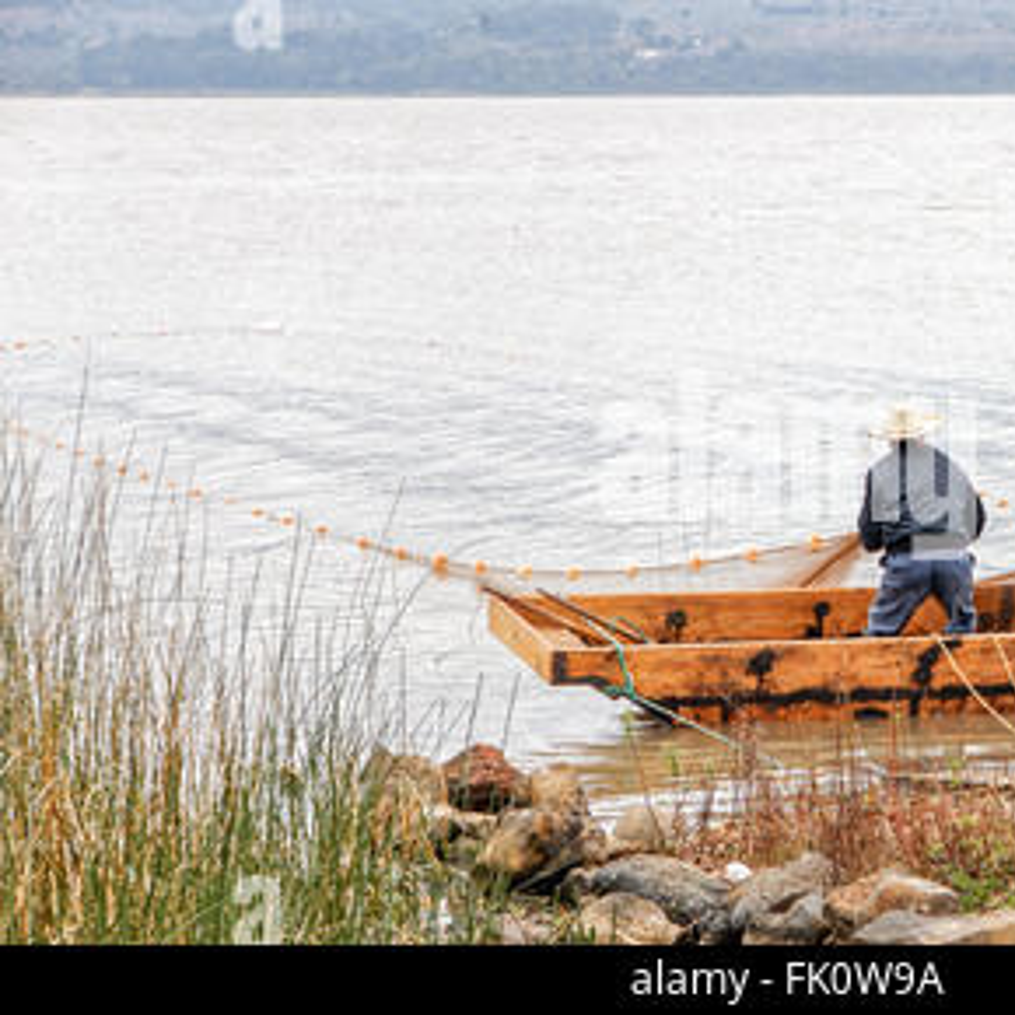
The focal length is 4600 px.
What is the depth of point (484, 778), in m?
18.281
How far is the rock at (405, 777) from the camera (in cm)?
1656.2
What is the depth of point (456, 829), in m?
17.141
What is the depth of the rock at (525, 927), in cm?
1500.8
